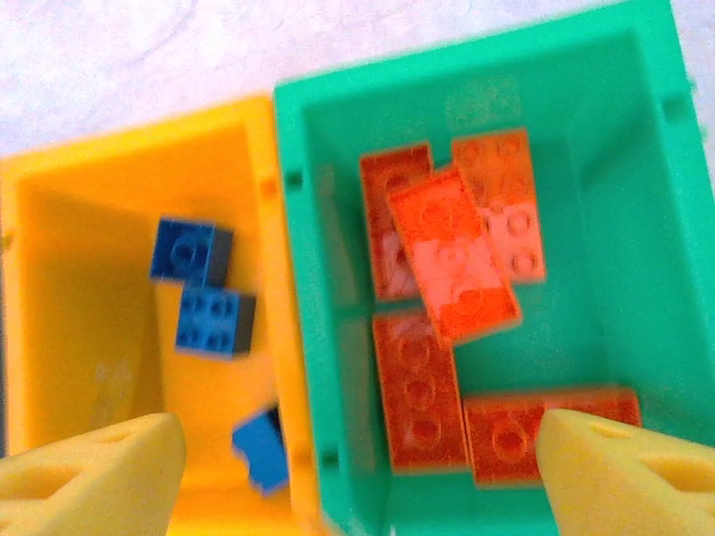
If the arm on the image's right takes whichever of the two is further right, which does it take, the orange brick at (418, 373) or the small blue brick at (192, 251)?
The orange brick.

Sweeping the orange brick at (418, 373) away from the blue square brick at (257, 438) means moving it which way in the image, left or right?
Right.

